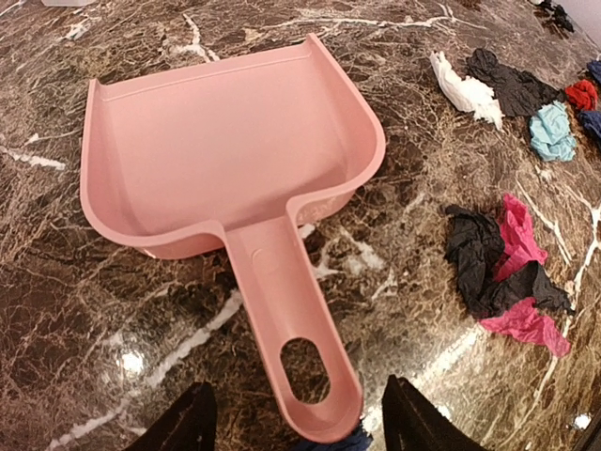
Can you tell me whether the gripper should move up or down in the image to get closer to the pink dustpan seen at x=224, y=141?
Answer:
up
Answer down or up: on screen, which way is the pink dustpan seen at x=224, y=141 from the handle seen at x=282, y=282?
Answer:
up
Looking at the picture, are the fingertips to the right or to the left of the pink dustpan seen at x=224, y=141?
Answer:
right
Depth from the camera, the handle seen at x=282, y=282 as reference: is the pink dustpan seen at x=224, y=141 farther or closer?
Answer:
farther
